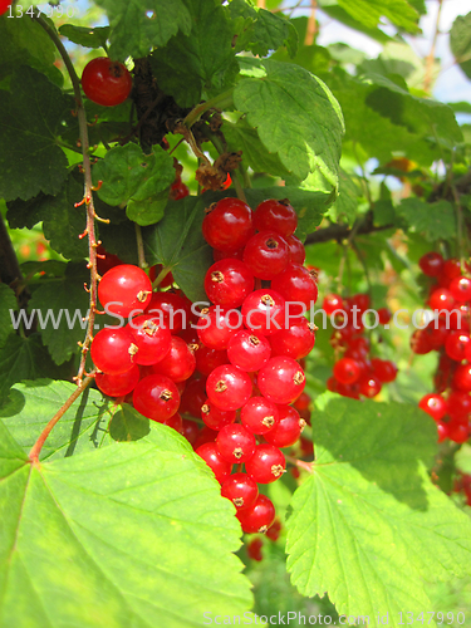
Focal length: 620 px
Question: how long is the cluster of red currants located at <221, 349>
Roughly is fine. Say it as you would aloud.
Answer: Seven centimetres.

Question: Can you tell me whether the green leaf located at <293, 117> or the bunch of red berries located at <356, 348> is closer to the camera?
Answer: The green leaf.

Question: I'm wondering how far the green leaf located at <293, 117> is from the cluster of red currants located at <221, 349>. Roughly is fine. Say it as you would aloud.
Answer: Five centimetres.

